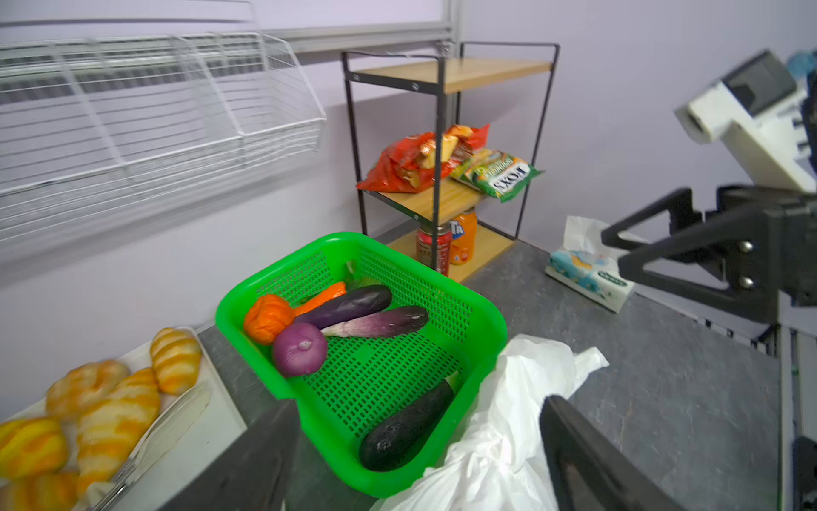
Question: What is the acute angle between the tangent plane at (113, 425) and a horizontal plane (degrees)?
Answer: About 21 degrees.

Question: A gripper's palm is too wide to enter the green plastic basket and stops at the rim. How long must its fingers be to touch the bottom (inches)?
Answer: About 4 inches.

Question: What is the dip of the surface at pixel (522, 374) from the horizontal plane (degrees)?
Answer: About 35 degrees.

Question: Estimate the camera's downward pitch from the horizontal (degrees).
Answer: About 37 degrees.

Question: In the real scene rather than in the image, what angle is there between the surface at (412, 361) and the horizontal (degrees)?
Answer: About 2 degrees.

